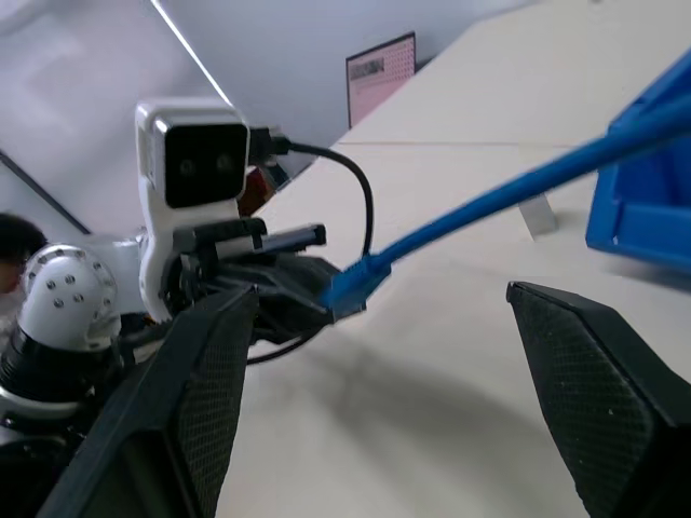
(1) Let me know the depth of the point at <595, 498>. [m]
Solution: Roughly 0.069 meters.
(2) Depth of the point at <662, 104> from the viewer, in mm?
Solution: I'd estimate 215 millimeters.
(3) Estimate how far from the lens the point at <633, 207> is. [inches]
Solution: Somewhere near 8.3 inches.
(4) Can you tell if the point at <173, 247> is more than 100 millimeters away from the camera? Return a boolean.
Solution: True
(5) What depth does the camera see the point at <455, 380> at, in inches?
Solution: The point at <455, 380> sits about 9.8 inches away.
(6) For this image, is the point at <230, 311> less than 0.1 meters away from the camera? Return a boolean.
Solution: True
